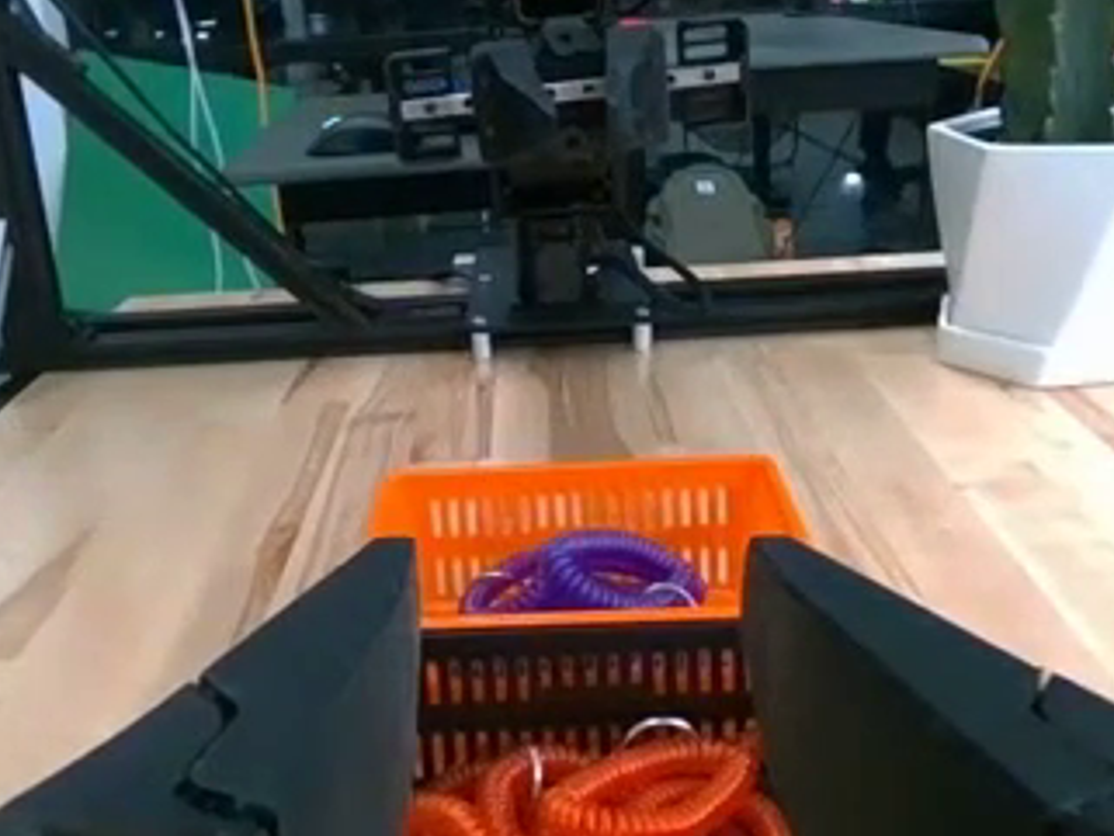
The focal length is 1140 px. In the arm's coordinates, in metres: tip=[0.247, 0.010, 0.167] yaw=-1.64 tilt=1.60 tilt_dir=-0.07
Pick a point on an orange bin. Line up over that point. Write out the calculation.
Orange bin: at (699, 504)
Spot straight below the gripper: below the image
Gap right in the image ≈ 0.064 m
Gap up in the image ≈ 0.306 m
Image right, in the arm's axes = (cos(yaw), sin(yaw)) = (cos(-1.64), sin(-1.64)) = (-0.069, -0.998)
Image up, in the arm's axes = (-sin(yaw), cos(yaw)) = (0.998, -0.069)
Move = gap right · image right + gap up · image up = 0.064 · (-0.069, -0.998) + 0.306 · (0.998, -0.069) = (0.301, -0.085) m
Goal = tip + move = (0.247, 0.010) + (0.301, -0.085) = (0.548, -0.075) m
Length of the move = √(0.301² + (-0.085)²) = 0.313 m
Lined up before moving (within 0.02 m)? 0.313 ≥ 0.02, so no
